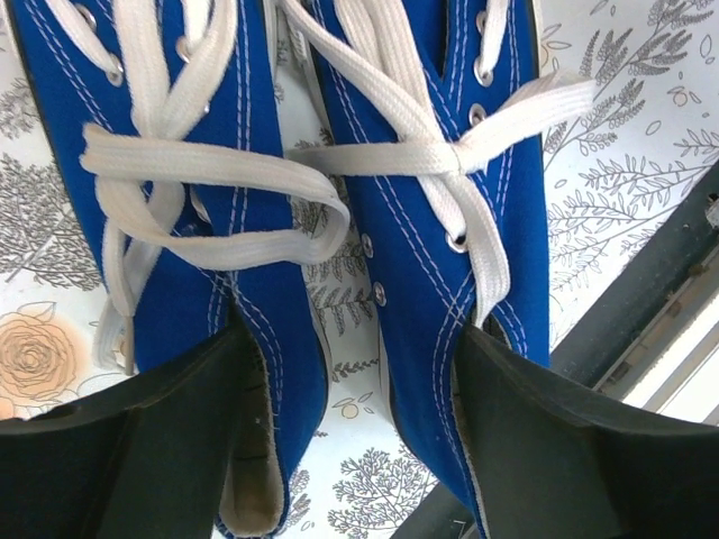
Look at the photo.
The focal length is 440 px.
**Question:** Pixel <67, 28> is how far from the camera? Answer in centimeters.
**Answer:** 13.1 centimeters

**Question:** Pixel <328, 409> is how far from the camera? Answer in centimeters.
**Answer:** 19.8 centimeters

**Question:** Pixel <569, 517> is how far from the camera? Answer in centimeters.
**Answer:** 6.8 centimeters

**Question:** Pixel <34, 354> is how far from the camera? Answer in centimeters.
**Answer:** 18.7 centimeters

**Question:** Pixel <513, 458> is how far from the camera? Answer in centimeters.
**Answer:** 8.8 centimeters

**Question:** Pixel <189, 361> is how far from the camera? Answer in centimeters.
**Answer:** 10.3 centimeters

